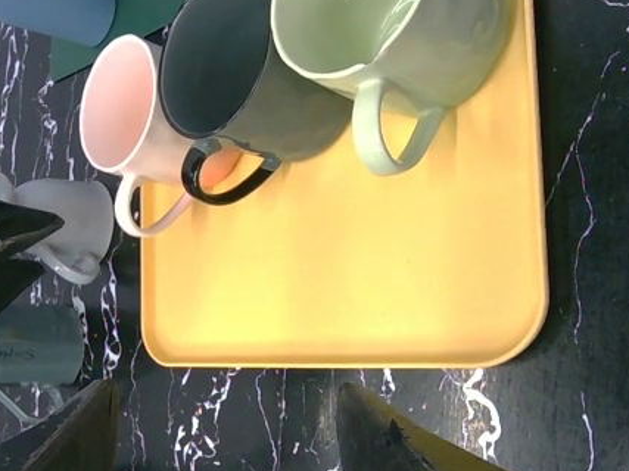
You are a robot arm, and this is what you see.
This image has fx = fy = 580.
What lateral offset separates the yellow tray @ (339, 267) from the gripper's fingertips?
right 6.8 centimeters
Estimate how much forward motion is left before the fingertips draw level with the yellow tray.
17.0 centimeters
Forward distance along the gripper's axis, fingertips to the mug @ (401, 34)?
15.9 centimeters
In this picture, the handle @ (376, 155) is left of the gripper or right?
right
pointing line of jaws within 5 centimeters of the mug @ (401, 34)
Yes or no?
no
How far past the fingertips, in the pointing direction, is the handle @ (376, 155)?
13.7 centimeters
